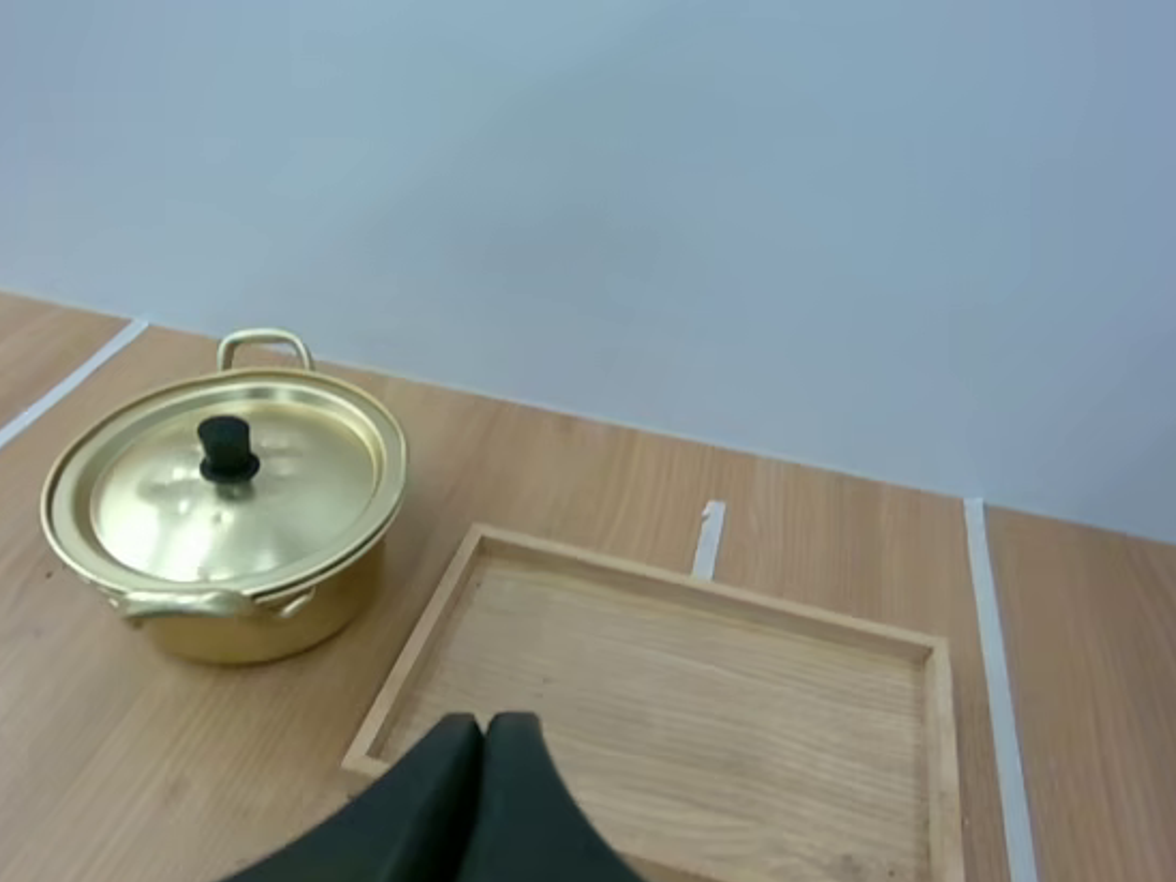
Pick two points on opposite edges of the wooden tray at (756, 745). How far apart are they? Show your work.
Physical size ~ 25.9 cm
Edges: (404, 652), (959, 811)
Size in pixels = sqrt((959 - 404)**2 + (811 - 652)**2) = 577 px
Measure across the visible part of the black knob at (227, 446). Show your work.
Physical size ~ 3.2 cm
Edges: (226, 416), (230, 482)
Size in pixels = sqrt((230 - 226)**2 + (482 - 416)**2) = 66 px
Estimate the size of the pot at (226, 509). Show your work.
Physical size ~ 16.5 cm
Edges: (140, 400), (354, 614)
Size in pixels = sqrt((354 - 140)**2 + (614 - 400)**2) = 303 px
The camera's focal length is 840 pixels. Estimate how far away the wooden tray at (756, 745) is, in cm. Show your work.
Distance from the camera = focal length * physical size / size in pixels = 840 * 25.9 / 577 = 37.7 cm
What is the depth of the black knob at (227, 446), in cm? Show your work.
Distance from the camera = focal length * physical size / size in pixels = 840 * 3.2 / 66 = 40.7 cm
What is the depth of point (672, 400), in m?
0.55
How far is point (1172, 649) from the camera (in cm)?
46.4
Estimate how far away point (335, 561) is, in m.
0.37
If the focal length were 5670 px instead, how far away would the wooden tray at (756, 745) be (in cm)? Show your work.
Distance from the camera = focal length * physical size / size in pixels = 5670 * 25.9 / 577 = 254.5 cm
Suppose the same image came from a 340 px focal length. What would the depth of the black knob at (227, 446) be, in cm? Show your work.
Distance from the camera = focal length * physical size / size in pixels = 340 * 3.2 / 66 = 16.5 cm
